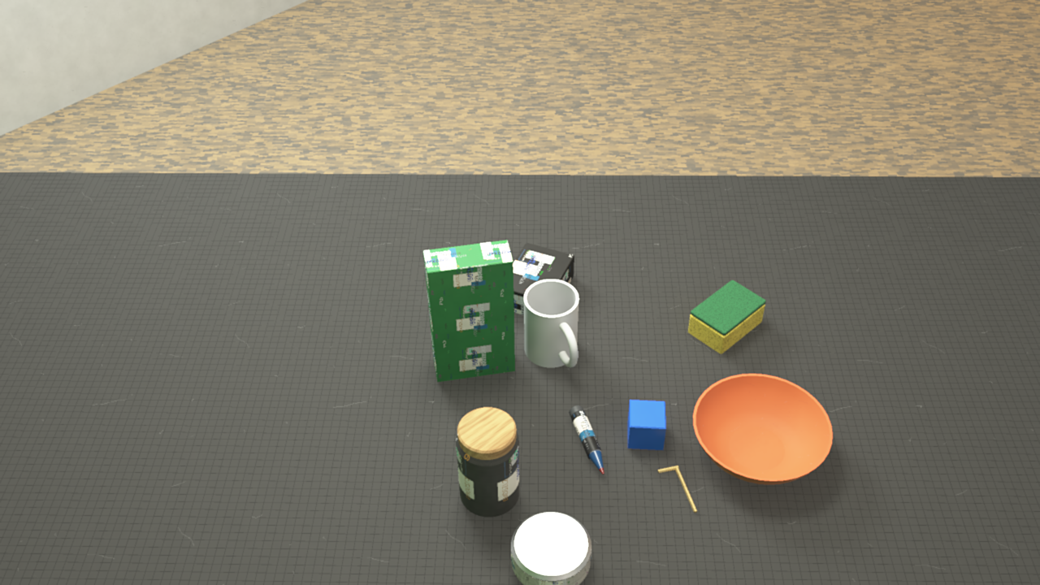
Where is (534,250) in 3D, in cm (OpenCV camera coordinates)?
(1.9, -5.7, 145.9)

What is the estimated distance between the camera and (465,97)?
11.040 feet

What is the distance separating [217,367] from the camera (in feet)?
4.468

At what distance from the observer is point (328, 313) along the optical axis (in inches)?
56.34

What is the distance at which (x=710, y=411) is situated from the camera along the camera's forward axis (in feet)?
4.164

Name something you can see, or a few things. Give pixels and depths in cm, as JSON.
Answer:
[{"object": "sponge", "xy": [726, 316], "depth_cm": 136.3}, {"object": "bowl", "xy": [762, 428], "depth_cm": 127.7}]

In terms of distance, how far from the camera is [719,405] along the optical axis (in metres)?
1.278

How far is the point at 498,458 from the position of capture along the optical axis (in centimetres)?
112.5

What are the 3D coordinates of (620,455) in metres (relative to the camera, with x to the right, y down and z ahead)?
(0.118, 0.191, 1.255)

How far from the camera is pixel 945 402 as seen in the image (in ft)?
4.293

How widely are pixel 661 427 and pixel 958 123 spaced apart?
2409 mm

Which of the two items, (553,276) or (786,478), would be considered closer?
(786,478)

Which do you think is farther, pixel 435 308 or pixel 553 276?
pixel 553 276

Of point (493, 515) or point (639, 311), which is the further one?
point (639, 311)

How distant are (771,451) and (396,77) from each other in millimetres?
2466

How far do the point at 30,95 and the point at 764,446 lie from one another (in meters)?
2.771

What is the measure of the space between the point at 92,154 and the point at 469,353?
225.6 centimetres

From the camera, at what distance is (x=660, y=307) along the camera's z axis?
1.433m
